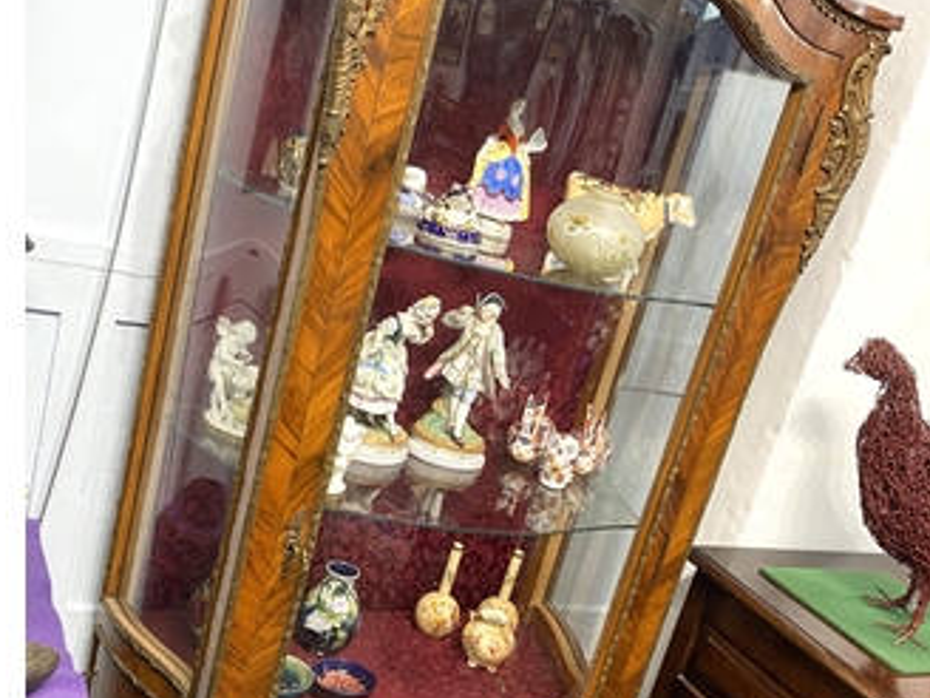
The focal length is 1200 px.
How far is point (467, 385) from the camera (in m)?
1.873
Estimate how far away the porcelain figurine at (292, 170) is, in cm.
156.7
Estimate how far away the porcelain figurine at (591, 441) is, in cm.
196.8
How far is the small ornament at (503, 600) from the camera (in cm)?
210.2
